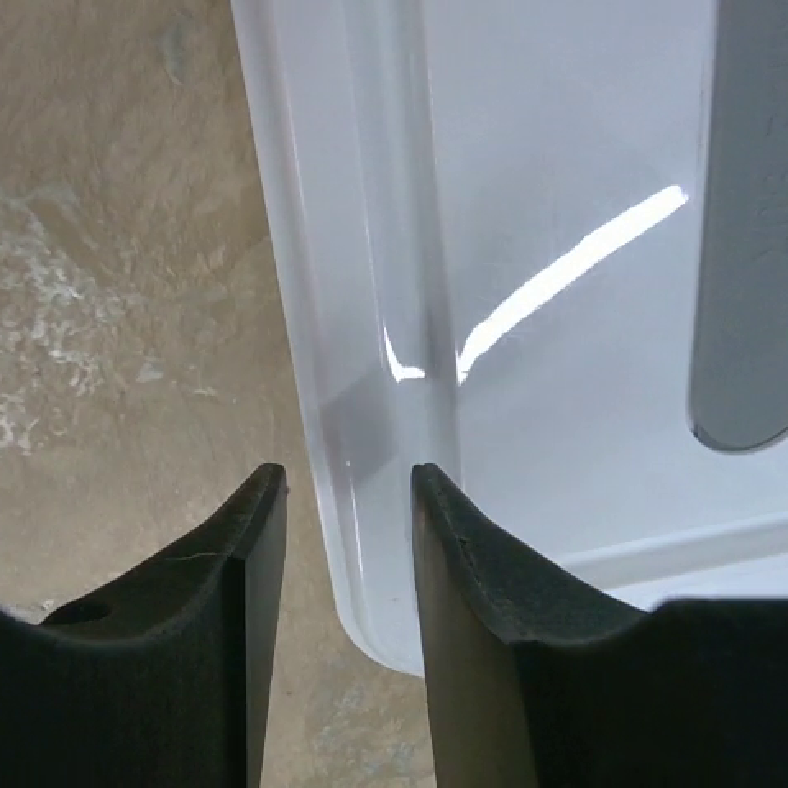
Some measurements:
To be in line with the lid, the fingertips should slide 0.07 meters to the right.
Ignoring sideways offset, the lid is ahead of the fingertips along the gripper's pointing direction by 0.05 meters.
